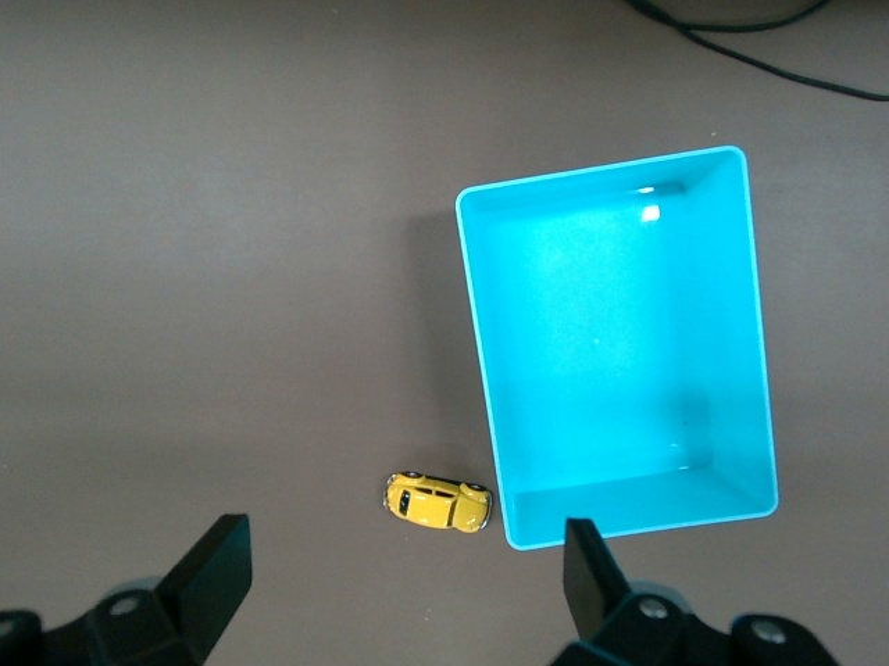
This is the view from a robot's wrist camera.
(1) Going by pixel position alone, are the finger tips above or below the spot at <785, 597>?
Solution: above
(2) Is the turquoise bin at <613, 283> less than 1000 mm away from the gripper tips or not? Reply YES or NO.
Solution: YES
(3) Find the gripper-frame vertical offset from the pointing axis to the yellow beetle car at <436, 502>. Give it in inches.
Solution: 6 down
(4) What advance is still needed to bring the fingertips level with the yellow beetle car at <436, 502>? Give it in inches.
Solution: 14
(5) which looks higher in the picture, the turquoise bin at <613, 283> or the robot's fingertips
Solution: the turquoise bin at <613, 283>
